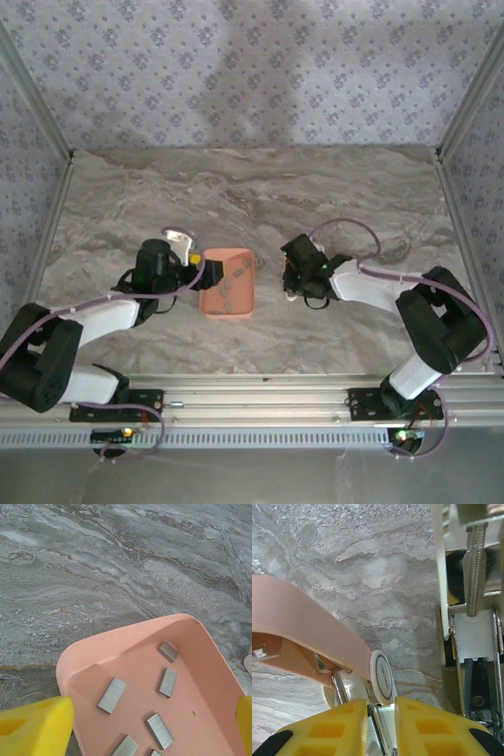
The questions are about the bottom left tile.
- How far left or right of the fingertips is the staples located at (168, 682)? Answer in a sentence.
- The side-to-side move that centers the gripper on the staples located at (168, 682) is 1.3 centimetres to the right.
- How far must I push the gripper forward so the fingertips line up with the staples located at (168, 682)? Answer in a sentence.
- Along where the gripper points, the separation between its tips and the staples located at (168, 682) is 8.2 centimetres.
